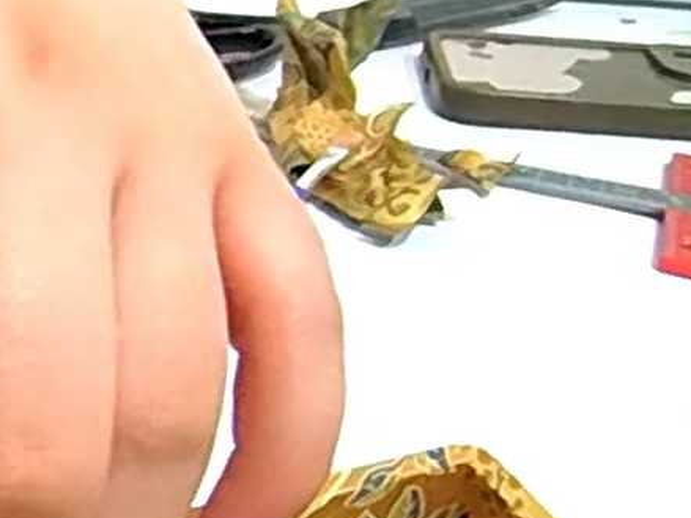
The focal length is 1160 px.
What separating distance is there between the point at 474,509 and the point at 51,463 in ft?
0.310

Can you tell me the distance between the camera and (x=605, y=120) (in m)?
0.423

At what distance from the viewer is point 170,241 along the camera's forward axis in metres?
0.147

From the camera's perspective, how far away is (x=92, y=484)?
132 millimetres

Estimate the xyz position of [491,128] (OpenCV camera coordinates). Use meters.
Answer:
(0.053, -0.048, 0.426)

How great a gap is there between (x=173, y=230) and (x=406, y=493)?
0.074 metres

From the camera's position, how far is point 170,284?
0.146m

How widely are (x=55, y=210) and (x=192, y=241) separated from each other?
2.2 centimetres

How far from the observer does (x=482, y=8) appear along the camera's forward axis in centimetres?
52.8

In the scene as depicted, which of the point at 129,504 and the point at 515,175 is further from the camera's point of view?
the point at 515,175

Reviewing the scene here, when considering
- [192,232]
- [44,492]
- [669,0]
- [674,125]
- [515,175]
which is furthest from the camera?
[669,0]

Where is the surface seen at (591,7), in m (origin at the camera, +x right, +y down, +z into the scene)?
(0.124, -0.127, 0.591)

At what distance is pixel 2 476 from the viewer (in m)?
0.123

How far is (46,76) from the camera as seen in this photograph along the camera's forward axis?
0.448 feet

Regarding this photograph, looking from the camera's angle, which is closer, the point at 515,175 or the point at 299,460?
the point at 299,460

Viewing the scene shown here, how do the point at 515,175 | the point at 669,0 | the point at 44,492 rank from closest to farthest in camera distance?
the point at 44,492 < the point at 515,175 < the point at 669,0

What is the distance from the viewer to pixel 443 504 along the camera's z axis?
7.94 inches

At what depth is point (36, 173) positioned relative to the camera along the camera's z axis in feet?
0.439

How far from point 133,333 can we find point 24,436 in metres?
0.020

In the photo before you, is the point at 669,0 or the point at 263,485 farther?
the point at 669,0

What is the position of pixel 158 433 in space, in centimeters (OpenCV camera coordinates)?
(-2.3, 2.1, 14.0)
